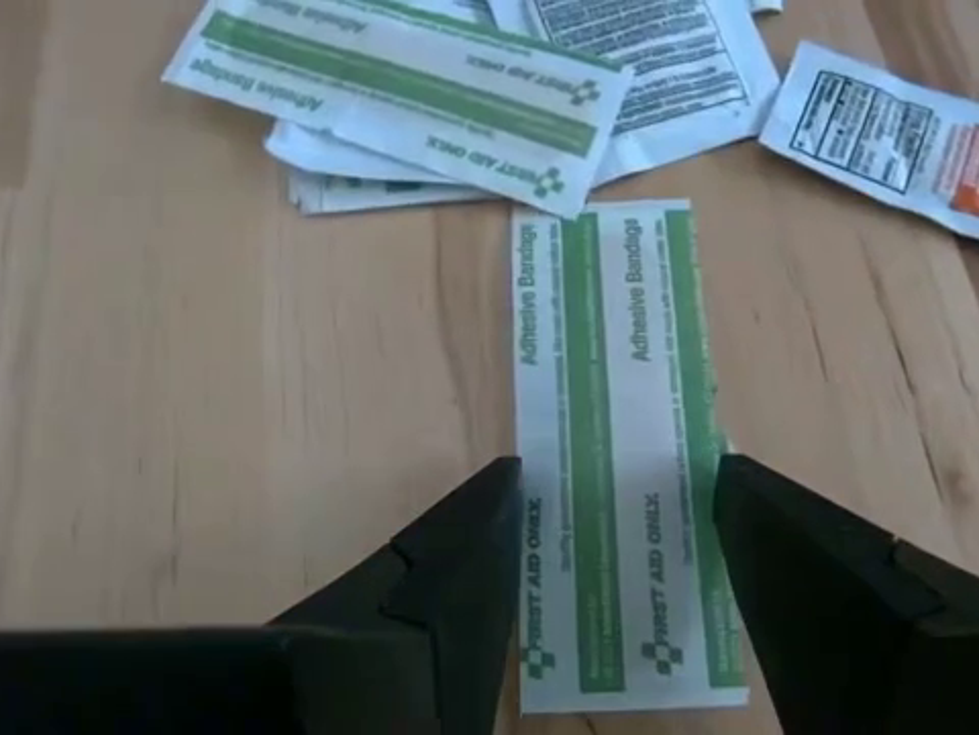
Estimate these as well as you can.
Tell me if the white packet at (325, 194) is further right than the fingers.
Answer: No
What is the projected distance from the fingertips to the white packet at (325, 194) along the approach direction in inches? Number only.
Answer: 0.4
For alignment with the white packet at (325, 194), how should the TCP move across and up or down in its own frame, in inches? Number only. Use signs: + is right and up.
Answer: [-1.9, 1.8]
